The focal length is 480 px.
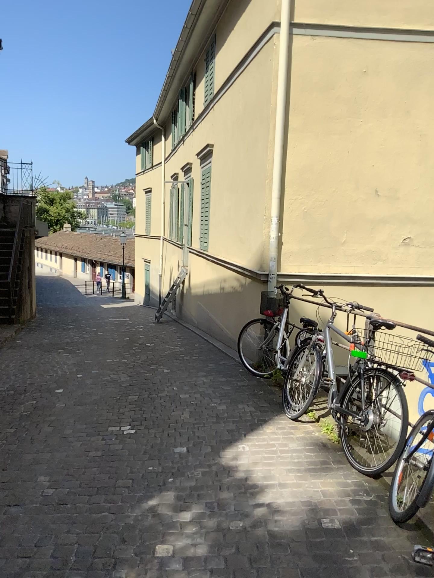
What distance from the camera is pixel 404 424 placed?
298 centimetres

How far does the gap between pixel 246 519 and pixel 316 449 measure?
3.58 ft

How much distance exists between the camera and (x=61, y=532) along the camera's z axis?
2531 millimetres

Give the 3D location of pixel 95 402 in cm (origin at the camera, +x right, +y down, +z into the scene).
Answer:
(-120, 112, 471)

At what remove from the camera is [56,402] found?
4.68 m

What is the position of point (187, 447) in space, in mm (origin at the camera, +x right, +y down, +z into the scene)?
(-227, 1200, 3613)

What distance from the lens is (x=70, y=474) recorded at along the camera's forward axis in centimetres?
319

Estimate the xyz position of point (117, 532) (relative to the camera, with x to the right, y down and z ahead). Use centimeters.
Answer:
(-53, 129, 252)

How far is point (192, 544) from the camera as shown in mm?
2410

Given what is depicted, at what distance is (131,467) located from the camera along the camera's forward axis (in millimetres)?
3273

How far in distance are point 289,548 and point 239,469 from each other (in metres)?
0.90

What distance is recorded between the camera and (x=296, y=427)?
4.00m

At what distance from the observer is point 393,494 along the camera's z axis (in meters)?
2.79

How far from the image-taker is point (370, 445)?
352 cm
